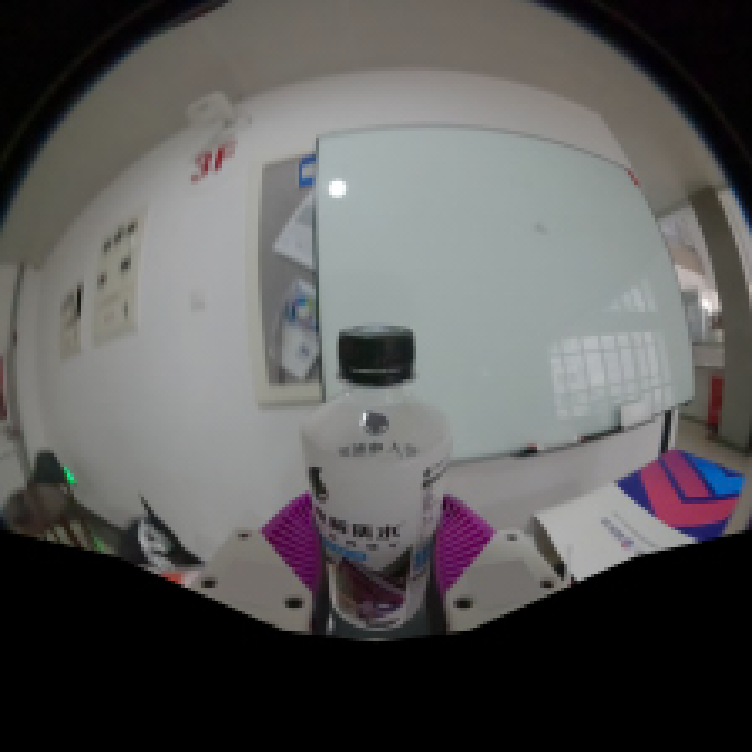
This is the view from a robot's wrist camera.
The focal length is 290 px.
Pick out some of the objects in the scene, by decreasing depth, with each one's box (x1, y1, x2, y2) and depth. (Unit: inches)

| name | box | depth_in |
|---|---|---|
| white paper sheet | [272, 191, 312, 269] | 38.2 |
| grey bulletin board | [248, 154, 322, 403] | 37.9 |
| glass whiteboard | [316, 128, 695, 460] | 21.9 |

